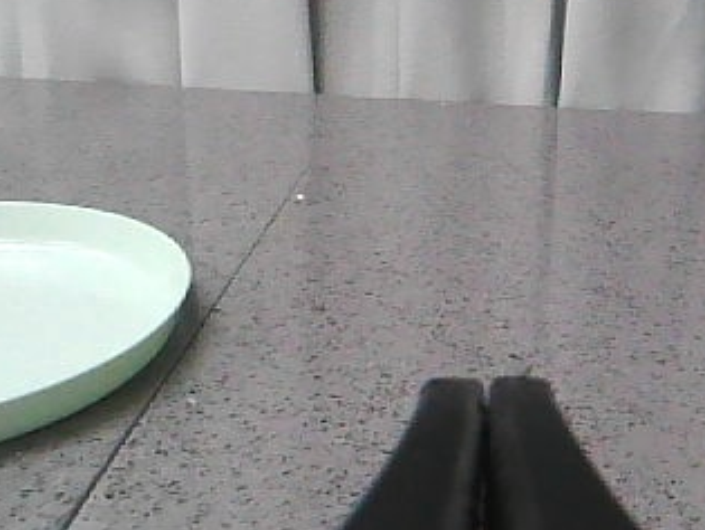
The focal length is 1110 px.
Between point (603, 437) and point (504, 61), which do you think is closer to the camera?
point (603, 437)

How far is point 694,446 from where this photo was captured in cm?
36.5

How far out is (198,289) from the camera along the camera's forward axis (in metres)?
0.492

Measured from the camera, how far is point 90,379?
386mm

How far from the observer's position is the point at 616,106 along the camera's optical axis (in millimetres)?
792

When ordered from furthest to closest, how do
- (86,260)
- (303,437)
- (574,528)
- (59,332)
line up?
1. (86,260)
2. (59,332)
3. (303,437)
4. (574,528)

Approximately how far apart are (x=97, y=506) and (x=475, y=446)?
0.271m

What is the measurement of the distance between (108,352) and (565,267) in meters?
0.214

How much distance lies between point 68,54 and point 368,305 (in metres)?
0.441

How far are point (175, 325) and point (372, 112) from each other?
312 mm

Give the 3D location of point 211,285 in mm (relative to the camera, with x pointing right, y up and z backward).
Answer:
(-61, -8, -495)

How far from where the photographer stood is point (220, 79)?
0.803 m

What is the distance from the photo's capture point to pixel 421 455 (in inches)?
3.83

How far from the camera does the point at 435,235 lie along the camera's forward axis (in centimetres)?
54.1

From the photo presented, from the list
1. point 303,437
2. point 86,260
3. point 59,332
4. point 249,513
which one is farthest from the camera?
point 86,260

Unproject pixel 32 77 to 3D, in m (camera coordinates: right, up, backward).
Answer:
(-0.230, 0.137, -0.829)

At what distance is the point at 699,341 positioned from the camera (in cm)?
43.4

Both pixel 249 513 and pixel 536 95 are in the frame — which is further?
pixel 536 95

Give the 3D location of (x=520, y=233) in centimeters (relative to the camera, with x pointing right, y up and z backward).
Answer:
(8.3, 1.5, -54.3)

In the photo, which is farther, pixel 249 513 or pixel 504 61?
pixel 504 61

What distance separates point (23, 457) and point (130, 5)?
497mm

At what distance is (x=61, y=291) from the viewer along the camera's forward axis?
1.584 feet
